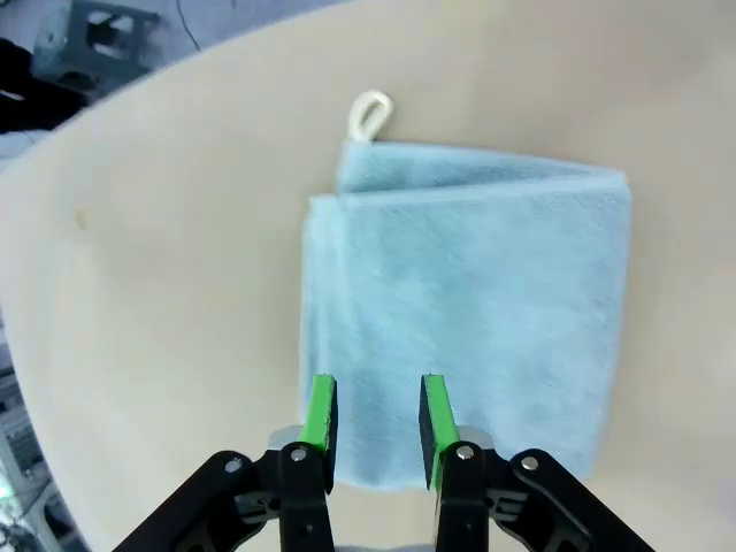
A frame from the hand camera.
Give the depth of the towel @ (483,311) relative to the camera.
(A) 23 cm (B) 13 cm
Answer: A
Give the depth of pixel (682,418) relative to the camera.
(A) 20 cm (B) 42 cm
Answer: A
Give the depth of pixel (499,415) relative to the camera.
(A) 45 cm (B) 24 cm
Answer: B
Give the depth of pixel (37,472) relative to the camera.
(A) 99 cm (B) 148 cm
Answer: A
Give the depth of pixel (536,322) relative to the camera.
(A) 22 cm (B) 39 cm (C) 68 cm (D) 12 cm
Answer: A
